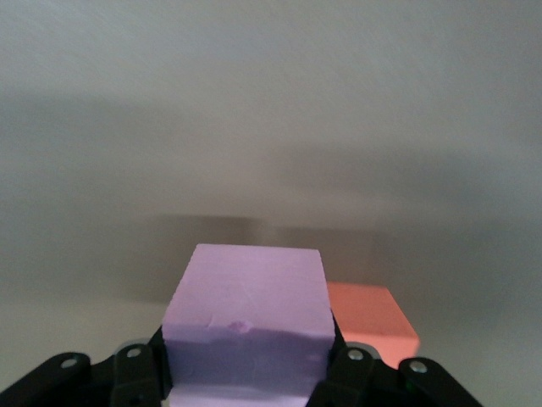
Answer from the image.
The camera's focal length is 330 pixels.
How far into the scene is the pale pink block seen at column 246, row 314, counting from the camera?
Answer: Roughly 4.7 inches
Determine whether the orange block seen at column 372, row 319 is positioned at a distance of less than 20 inches from the camera.
Answer: Yes
Identify the one closer to the camera: the surface at column 199, row 279 or the surface at column 294, row 28.
Answer: The surface at column 199, row 279
Answer this for the image: the surface at column 393, row 388 closer to the camera than the surface at column 290, row 63?
Answer: Yes
How far off is the pale pink block seen at column 246, row 314 from the orange block seen at column 372, row 319?
Answer: Roughly 4.6 inches
What is the distance between the camera and the surface at column 481, row 92?
Answer: Roughly 8.3 inches
Of the two, the surface at column 310, row 50 and the surface at column 423, row 298, which one is farther back?
Answer: The surface at column 423, row 298
How far off is the surface at column 290, row 63 from the surface at column 481, row 92?
Answer: Roughly 5.0 inches
